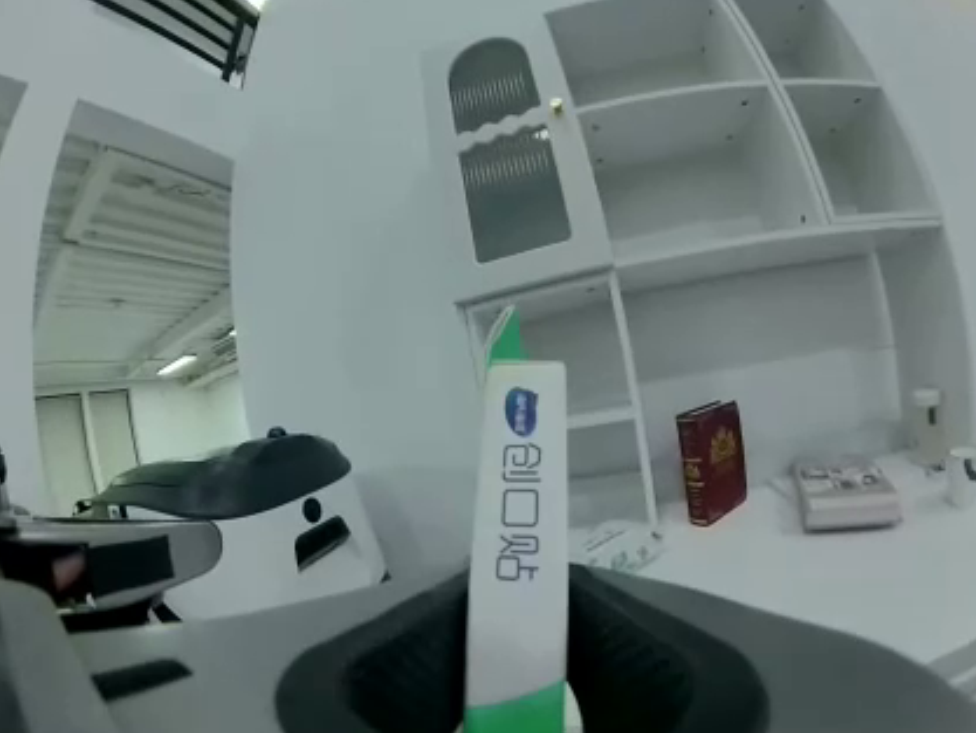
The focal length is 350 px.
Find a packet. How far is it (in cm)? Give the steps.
Pixel: (523, 539)
Edges: (472, 554), (568, 558)
Span in the image = √((568 - 472)² + (558 - 554)²) = 96 px
Physical span ≈ 2.6 cm
Depth = focal length · physical span / span in the image = 350 · 2.6 / 96 = 9.5 cm
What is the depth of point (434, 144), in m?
0.650
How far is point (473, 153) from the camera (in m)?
0.627
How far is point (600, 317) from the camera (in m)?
0.838
